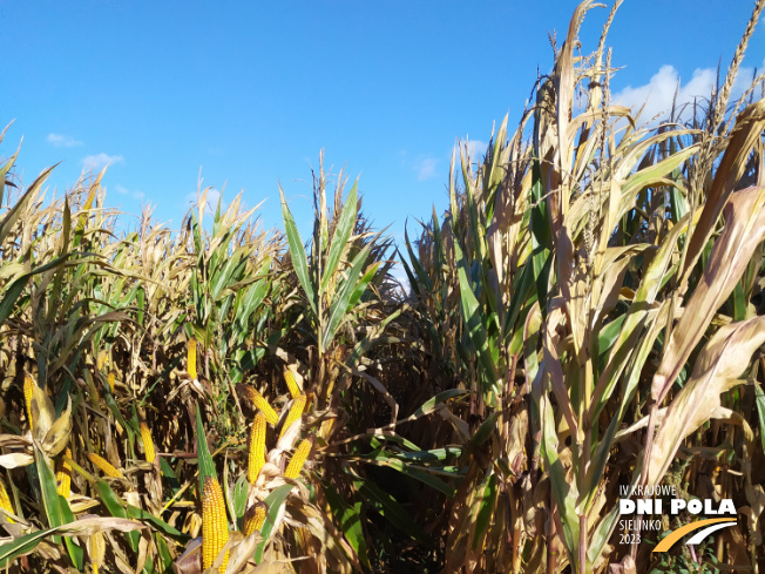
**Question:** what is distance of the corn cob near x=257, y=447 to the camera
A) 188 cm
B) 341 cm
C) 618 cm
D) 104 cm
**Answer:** A

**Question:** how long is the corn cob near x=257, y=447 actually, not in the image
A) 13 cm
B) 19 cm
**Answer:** B

